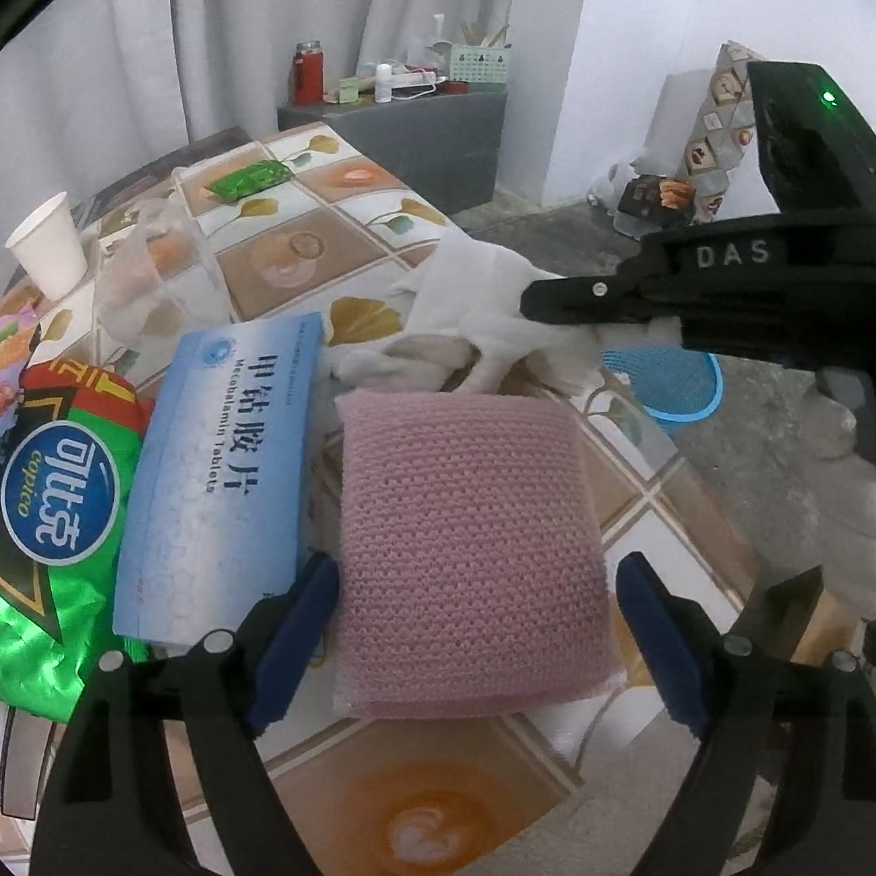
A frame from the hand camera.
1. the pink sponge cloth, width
~7.6cm.
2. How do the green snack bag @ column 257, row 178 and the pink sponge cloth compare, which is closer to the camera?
The pink sponge cloth.
